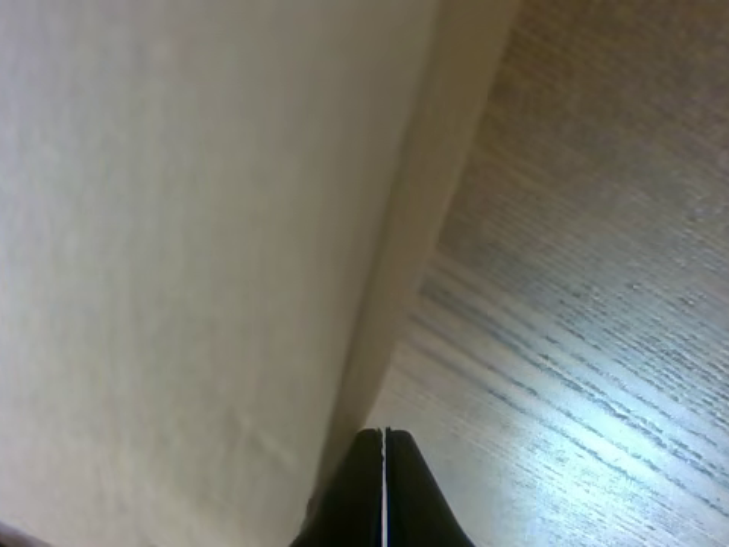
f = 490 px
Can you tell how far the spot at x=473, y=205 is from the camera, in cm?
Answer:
Maybe 14.9 cm.
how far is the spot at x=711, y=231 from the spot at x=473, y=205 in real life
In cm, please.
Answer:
Approximately 6.6 cm.
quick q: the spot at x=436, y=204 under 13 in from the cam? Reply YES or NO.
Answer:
YES.
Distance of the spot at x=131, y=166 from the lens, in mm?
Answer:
Close to 182 mm.
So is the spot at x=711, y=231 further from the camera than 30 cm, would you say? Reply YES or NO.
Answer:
NO.
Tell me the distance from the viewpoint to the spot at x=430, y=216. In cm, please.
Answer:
Its depth is about 15.8 cm.
